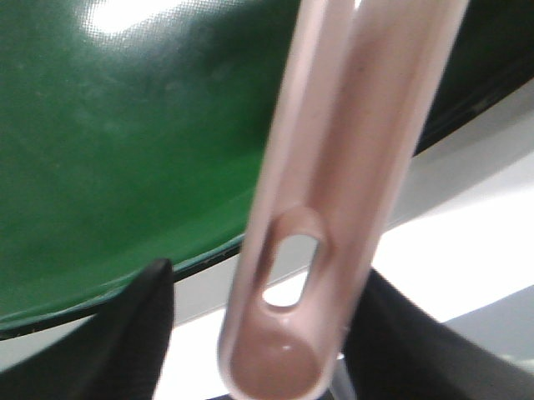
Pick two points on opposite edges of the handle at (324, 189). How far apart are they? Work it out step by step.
True span ≈ 3.5 cm
Opposite edges: (262, 167), (388, 212)
Apparent span = sqrt((388 - 262)^2 + (212 - 167)^2) = 134 px
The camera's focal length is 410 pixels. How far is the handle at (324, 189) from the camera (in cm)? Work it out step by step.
Depth = focal length * true span / apparent span = 410 * 3.5 / 134 = 10.7 cm
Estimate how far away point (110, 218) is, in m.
0.214
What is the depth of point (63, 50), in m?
0.166
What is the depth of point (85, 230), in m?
0.220
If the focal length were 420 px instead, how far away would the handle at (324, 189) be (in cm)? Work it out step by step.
Depth = focal length * true span / apparent span = 420 * 3.5 / 134 = 11.0 cm
